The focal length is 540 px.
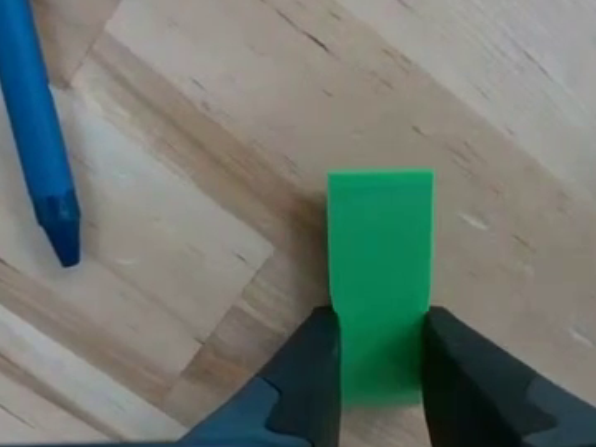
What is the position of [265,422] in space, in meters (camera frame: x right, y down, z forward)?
(-0.004, 0.023, 0.062)

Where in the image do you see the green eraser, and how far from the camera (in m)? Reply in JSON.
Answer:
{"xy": [378, 264], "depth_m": 0.090}

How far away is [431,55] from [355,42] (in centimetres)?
1.3

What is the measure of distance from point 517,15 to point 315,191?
0.046m

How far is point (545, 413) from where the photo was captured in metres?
0.062

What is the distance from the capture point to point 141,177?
9.8 cm

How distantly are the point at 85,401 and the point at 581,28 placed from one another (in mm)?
115

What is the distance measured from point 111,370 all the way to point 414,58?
0.080 metres

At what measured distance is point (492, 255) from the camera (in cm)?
9.8

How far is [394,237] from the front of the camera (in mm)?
89

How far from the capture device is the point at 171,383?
0.345ft

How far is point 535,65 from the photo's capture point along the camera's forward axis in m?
0.092

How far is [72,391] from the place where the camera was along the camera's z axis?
0.106m

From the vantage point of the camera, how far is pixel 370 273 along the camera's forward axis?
9.1 cm

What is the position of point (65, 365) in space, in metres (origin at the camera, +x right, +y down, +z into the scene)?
(-0.044, 0.027, 0.105)
